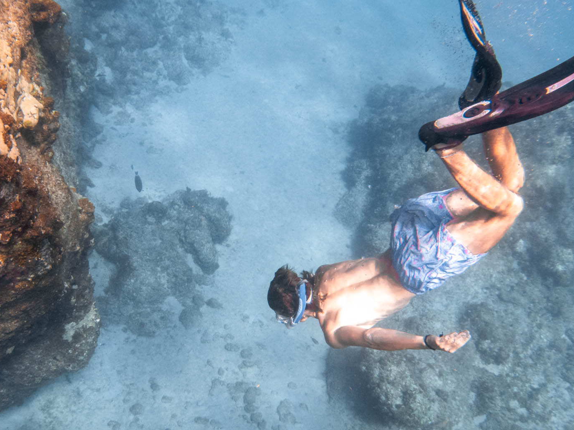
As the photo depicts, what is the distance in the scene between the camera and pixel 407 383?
9.17 meters

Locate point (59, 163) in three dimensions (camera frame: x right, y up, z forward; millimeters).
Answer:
(-2852, 639, 4692)

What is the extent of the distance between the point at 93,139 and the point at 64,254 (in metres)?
8.10

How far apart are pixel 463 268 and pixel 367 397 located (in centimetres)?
566

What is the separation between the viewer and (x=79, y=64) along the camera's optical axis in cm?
1076

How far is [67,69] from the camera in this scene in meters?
6.85

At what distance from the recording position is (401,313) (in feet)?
35.7

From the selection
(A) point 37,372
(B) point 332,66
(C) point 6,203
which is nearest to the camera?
(C) point 6,203

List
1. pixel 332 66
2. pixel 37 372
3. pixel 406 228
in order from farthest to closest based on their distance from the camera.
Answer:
1. pixel 332 66
2. pixel 37 372
3. pixel 406 228

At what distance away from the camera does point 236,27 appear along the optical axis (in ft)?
55.2

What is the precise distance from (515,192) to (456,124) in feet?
4.46

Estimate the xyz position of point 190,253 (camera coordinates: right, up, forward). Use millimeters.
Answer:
(-2605, -1029, 10389)

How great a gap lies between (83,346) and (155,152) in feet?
20.5

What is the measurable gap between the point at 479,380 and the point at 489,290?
2.42 meters

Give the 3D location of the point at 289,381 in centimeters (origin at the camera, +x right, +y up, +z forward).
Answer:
(-5, -399, 976)

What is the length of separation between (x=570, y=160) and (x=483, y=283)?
13.7ft

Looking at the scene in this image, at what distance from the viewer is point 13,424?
6896mm

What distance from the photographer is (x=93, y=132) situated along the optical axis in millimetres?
10942

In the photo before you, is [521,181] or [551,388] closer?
[521,181]

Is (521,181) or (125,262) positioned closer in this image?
(521,181)

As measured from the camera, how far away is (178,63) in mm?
13995

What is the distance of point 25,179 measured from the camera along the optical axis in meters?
2.91

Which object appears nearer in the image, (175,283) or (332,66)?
(175,283)
